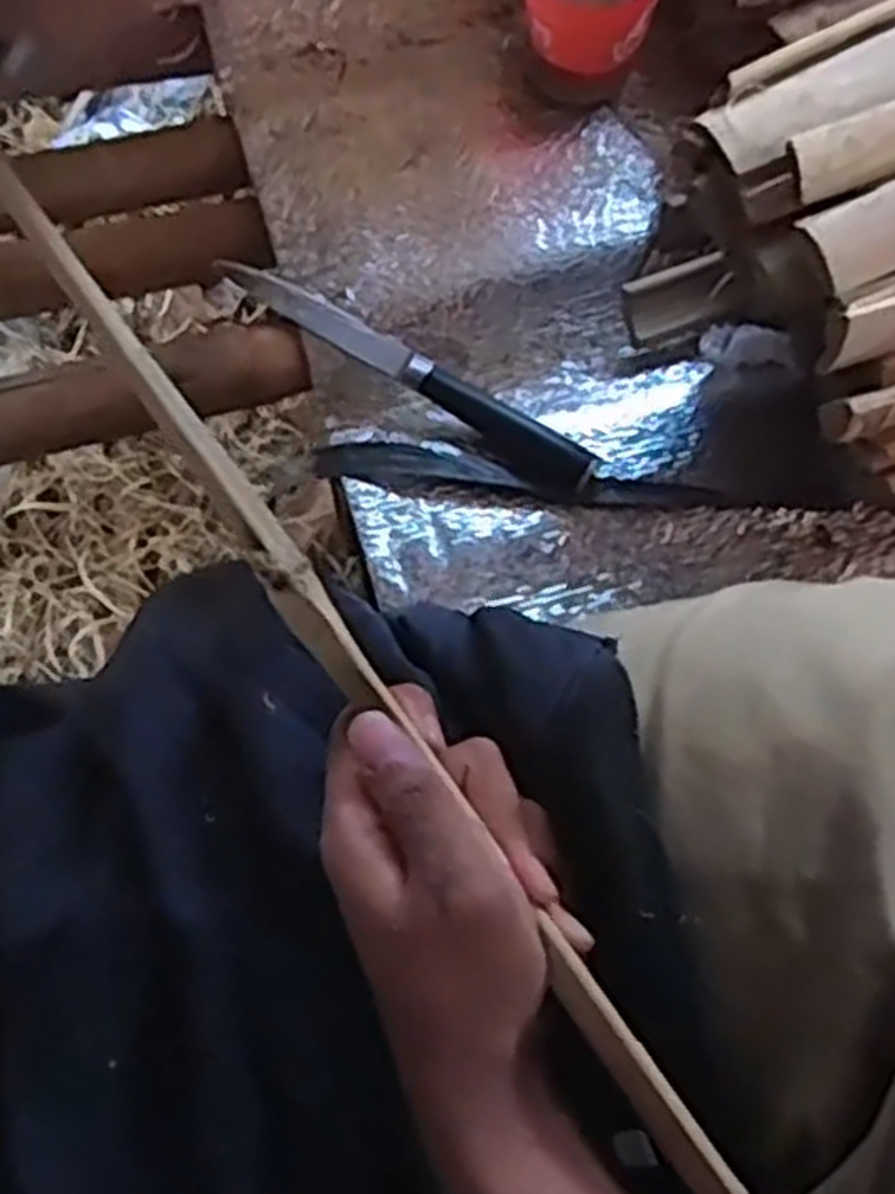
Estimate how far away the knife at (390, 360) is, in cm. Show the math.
Opposite edges: (217, 267), (590, 482)
Real size parallel to the image plane ≈ 22.4 cm
Size in pixels = √((590 − 217)² + (482 − 267)²) = 431 px
Focal length ≈ 1150 px
Depth = focal length × real size / size in pixels = 1150 × 22.4 / 431 = 59.8 cm
